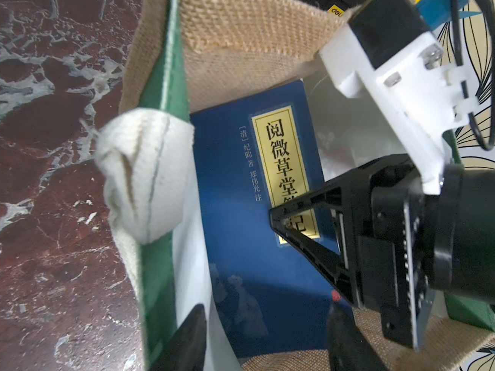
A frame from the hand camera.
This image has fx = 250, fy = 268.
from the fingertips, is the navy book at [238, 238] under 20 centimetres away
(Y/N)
Y
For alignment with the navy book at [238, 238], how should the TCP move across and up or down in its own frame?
left 2.0 centimetres / down 4.0 centimetres
